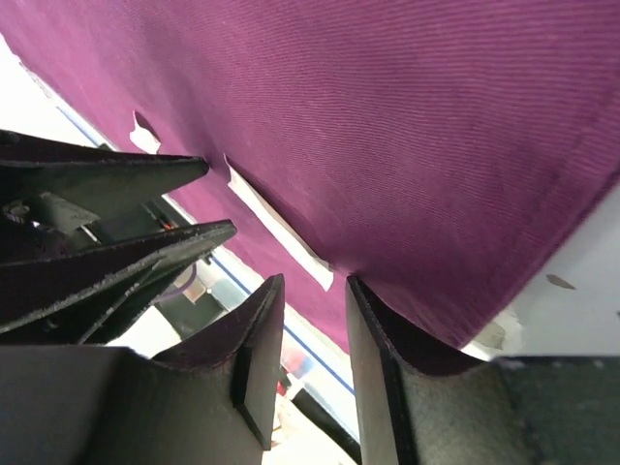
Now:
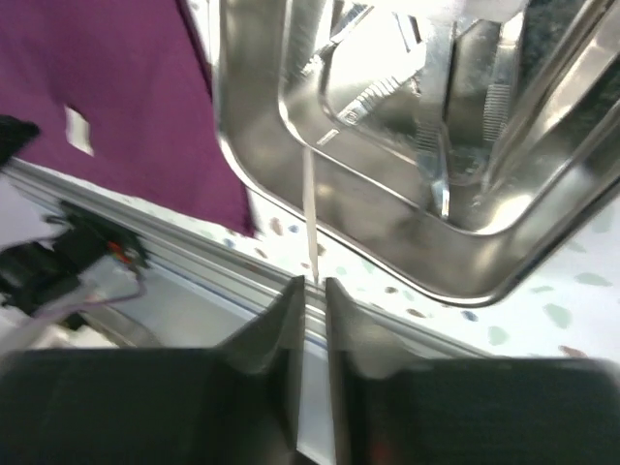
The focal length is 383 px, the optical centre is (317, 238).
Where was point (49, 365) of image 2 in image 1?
on the gripper
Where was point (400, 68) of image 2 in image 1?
out of view
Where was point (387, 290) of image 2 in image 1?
out of view
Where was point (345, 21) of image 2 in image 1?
out of view
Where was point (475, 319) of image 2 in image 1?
out of view
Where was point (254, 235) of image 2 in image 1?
hidden
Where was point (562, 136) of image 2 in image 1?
out of view
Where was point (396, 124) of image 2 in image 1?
out of view
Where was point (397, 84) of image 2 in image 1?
out of view
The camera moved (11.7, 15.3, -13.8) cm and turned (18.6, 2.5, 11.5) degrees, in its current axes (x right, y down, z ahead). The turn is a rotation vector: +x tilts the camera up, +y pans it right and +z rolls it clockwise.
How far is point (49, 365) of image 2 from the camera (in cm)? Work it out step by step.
In image 1: it moves with the camera, so can't triangulate
Estimated depth ~ 3.3 cm
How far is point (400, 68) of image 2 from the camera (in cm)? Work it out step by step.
In image 1: out of view, so can't triangulate
Estimated depth ~ 16.7 cm
